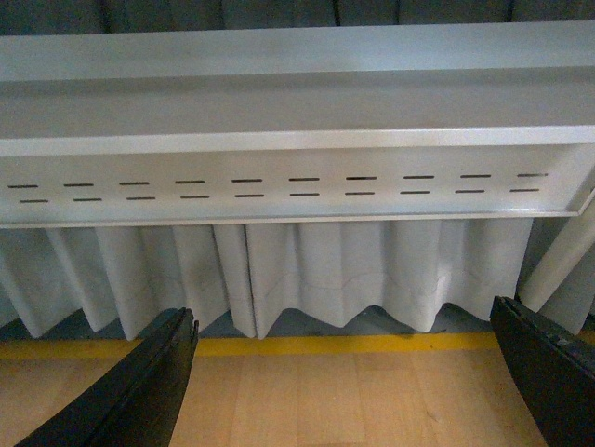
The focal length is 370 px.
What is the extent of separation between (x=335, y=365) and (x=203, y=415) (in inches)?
11.06

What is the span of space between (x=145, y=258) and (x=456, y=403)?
0.667 metres

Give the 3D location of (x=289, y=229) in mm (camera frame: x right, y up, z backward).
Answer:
(-16, -3, -723)

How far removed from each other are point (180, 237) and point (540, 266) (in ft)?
2.283

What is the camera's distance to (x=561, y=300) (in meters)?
0.717

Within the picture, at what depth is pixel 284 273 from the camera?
755 mm

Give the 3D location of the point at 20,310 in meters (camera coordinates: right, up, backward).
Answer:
(-0.547, -0.163, -0.724)

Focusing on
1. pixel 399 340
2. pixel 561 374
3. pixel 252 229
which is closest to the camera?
pixel 561 374

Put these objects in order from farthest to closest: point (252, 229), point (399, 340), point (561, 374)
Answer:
point (399, 340)
point (252, 229)
point (561, 374)

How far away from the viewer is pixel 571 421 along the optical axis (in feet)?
0.242

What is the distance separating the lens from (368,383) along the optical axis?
0.741 m

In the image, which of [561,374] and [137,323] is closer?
[561,374]

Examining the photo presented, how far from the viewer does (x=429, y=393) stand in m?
0.717

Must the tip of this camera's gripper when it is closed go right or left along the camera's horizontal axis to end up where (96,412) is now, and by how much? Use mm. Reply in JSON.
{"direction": "left", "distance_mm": 43}

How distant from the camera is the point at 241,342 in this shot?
84.1 cm

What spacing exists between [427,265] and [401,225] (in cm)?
10.9

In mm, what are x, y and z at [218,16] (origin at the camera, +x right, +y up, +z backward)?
(-118, 317, -551)

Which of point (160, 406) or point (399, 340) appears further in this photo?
point (399, 340)

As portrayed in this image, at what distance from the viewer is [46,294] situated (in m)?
0.760

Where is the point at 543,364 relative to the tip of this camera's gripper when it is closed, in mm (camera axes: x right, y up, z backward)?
(45, -7, 21)

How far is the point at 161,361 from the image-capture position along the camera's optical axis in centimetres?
7.9

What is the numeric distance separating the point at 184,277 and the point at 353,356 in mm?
397

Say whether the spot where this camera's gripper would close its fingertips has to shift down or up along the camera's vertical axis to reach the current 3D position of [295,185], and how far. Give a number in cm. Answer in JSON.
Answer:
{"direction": "up", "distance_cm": 8.5}

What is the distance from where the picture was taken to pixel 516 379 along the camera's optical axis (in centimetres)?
8.9

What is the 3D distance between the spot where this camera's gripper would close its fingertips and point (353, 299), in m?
0.659

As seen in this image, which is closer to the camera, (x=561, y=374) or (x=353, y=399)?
(x=561, y=374)

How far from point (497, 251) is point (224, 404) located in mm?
605
